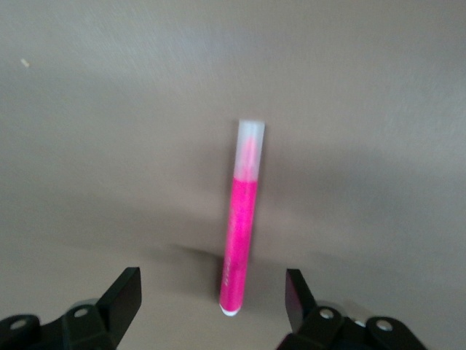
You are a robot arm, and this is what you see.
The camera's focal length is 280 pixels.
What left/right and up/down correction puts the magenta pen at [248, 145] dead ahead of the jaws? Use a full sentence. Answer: Centering the claw on the magenta pen means moving it 1.9 cm right and 7.7 cm up.
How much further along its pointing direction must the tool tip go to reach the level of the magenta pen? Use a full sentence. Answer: Along the tool axis, the magenta pen sits beyond the tool tip by 1.8 cm.
